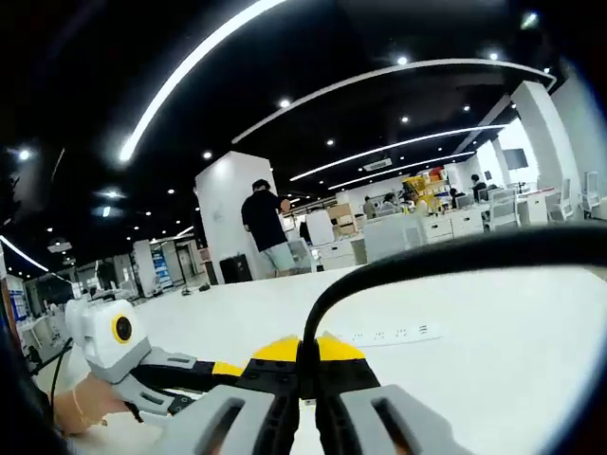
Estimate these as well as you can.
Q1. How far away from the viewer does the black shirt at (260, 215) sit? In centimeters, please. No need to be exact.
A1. Its depth is about 237 cm.

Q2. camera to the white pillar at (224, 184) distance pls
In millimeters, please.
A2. About 2859 mm.

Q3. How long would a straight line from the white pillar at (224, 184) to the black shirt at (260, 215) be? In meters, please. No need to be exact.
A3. ~1.05 m

